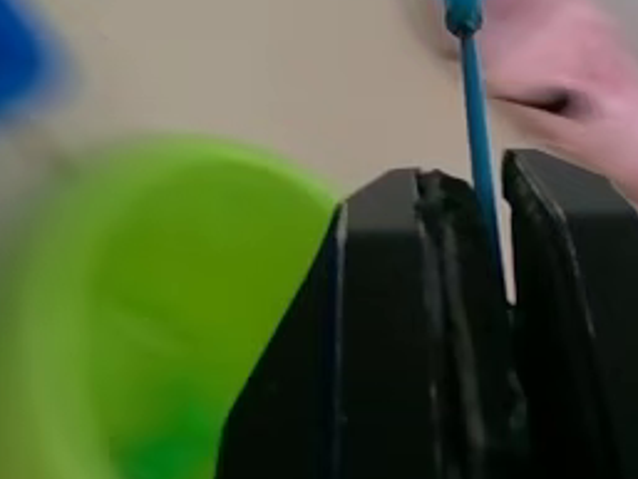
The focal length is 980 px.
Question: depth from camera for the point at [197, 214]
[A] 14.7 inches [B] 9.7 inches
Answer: B

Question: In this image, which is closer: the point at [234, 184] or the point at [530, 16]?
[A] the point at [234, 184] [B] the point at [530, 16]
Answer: A

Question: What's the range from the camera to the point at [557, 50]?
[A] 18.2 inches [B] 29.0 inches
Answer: A

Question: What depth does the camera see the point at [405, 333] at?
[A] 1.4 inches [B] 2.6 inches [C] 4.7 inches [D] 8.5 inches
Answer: B

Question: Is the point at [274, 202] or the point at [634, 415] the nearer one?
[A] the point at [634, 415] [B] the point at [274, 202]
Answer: A

